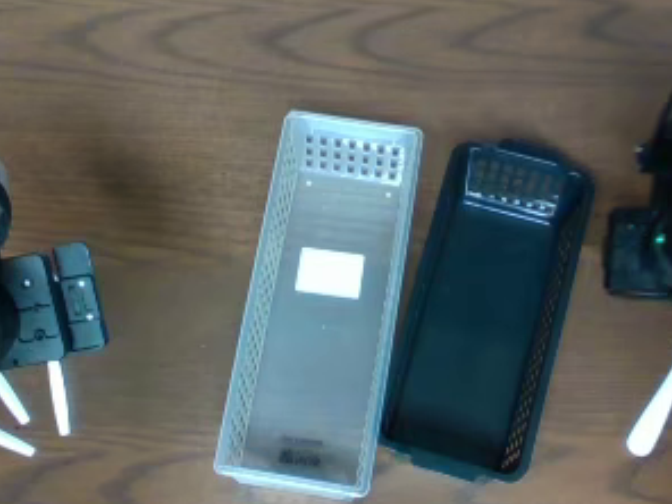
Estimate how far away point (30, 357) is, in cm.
61.3
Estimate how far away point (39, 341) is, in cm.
61.1
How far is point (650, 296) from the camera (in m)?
0.793
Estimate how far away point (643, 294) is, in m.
0.792
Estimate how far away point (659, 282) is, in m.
0.781
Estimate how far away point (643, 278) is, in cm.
78.8
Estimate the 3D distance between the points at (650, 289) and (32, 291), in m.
0.458
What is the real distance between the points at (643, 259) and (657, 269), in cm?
1.8
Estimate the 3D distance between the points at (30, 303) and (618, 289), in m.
0.438
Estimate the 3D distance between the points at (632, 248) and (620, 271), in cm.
2.0
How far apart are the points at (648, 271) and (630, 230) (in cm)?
3.5
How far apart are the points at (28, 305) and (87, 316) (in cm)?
3.7
